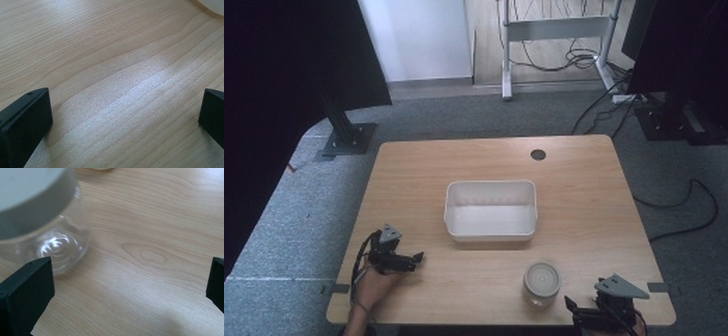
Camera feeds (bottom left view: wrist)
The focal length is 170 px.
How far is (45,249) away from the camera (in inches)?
6.43

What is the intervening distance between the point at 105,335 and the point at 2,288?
0.087 m

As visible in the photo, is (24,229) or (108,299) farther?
(108,299)

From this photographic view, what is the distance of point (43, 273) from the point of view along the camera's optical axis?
78 mm

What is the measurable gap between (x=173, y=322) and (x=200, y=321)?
20 mm

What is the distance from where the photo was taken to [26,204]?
0.277 ft

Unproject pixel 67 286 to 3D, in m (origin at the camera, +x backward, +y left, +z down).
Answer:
(-0.147, 0.040, 0.031)

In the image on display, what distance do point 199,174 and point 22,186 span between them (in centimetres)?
21.4

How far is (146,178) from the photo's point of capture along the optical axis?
0.219 meters

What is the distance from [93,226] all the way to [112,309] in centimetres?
9.2

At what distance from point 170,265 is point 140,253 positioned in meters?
0.029

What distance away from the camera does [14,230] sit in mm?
89

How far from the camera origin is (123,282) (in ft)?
0.474

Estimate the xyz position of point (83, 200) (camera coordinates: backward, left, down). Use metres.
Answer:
(-0.206, 0.036, -0.064)

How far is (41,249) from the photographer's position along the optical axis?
164mm

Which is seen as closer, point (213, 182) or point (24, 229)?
point (24, 229)

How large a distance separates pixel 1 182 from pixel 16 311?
0.083 meters

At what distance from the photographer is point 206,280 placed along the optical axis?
0.455 feet

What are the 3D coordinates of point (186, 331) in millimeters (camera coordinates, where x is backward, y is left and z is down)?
(-120, -55, 58)

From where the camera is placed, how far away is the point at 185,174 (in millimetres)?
216

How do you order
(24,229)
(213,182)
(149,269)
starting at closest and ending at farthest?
(24,229)
(149,269)
(213,182)

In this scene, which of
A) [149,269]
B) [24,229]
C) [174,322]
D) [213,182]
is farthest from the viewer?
[213,182]

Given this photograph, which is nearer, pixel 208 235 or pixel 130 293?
pixel 130 293
